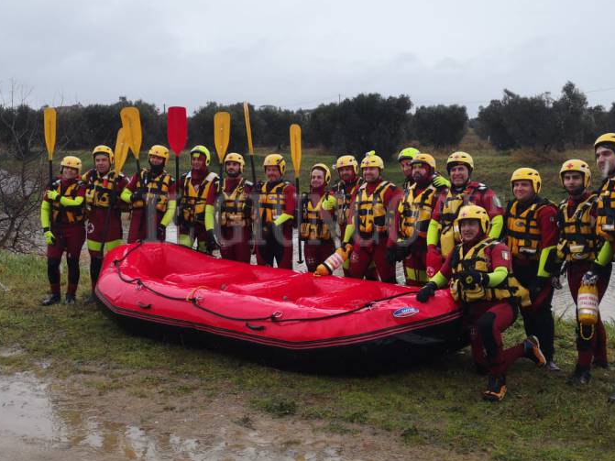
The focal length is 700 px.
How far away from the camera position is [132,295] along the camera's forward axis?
5.66 m

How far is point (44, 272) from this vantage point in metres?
8.58

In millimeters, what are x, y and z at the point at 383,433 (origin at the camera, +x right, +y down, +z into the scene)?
(417, 1106, 3868)

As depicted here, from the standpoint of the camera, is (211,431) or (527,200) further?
(527,200)

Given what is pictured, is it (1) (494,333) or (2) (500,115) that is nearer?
(1) (494,333)

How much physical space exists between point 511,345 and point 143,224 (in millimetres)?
3671

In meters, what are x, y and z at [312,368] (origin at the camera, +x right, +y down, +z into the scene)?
(0.03, 0.93, 4.77)

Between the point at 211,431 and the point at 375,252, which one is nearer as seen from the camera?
the point at 211,431

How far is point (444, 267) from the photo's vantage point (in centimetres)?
479

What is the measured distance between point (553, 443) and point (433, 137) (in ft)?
77.5

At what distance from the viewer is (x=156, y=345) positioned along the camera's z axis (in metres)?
5.62

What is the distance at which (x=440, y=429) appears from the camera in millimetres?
3881

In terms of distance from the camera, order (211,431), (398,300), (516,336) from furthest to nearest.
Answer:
1. (516,336)
2. (398,300)
3. (211,431)

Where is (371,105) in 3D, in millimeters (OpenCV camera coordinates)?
(2144, -4162, 23395)

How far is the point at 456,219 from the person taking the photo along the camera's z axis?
486cm

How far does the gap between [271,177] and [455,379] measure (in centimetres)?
282

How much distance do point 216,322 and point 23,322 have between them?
2322 millimetres

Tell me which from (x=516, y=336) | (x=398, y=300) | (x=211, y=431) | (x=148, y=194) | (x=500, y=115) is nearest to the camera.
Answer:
(x=211, y=431)

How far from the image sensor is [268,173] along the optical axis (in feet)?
21.6

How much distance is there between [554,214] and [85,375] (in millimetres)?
3413

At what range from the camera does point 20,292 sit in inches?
298

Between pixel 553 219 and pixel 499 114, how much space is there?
2105cm

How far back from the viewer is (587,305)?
14.5ft
